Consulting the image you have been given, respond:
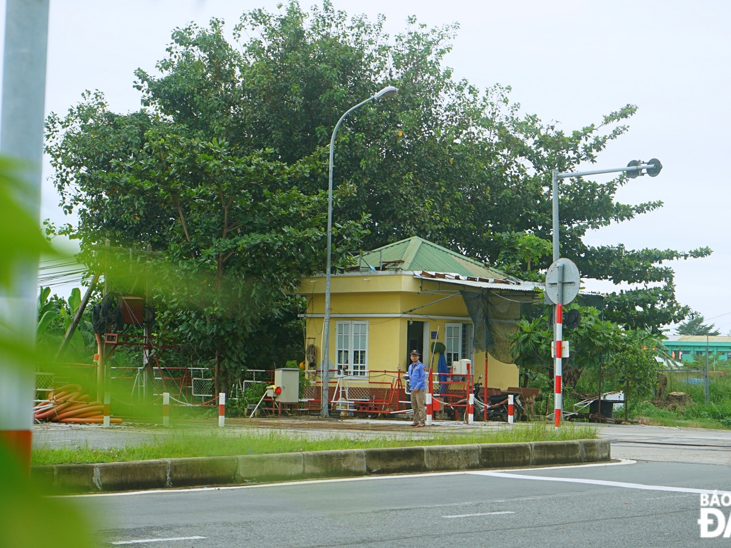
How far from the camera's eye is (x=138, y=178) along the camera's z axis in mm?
21629

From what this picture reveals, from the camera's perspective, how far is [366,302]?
912 inches

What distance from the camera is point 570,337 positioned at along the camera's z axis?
75.6ft

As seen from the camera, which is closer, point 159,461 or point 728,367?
point 159,461

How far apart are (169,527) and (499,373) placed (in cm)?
1880

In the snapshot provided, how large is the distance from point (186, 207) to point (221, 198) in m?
0.82

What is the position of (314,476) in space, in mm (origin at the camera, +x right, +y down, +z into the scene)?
(-339, 1343, 6188)

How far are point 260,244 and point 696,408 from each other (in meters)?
13.8

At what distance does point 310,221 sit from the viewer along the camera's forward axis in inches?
850

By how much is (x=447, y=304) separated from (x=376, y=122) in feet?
22.8

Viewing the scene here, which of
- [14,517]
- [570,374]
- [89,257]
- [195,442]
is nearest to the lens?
[14,517]

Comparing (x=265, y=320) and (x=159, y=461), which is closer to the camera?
(x=159, y=461)

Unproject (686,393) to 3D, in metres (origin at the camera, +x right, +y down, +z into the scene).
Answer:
(9.98, 3.71, 28.71)

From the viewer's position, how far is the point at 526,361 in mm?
23405

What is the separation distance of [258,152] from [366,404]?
6.63 m

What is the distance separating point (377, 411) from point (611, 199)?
15122 mm

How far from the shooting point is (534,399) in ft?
74.8

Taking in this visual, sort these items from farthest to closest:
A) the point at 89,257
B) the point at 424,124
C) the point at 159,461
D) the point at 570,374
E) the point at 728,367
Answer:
the point at 728,367 → the point at 424,124 → the point at 570,374 → the point at 159,461 → the point at 89,257

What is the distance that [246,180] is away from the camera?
2101 centimetres

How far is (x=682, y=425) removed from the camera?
77.3 ft

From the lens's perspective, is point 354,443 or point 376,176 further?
point 376,176

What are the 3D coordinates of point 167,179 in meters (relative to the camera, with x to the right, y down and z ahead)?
(-4.39, -2.10, 20.75)

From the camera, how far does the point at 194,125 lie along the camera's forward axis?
2912cm
